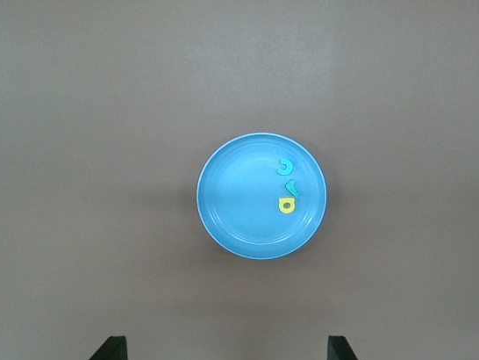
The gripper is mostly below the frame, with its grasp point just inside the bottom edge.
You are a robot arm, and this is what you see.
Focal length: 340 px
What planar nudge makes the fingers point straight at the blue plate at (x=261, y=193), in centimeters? Right 2.8 cm, up 6.2 cm.
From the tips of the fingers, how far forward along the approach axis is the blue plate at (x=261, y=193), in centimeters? Roughly 37.9 cm.
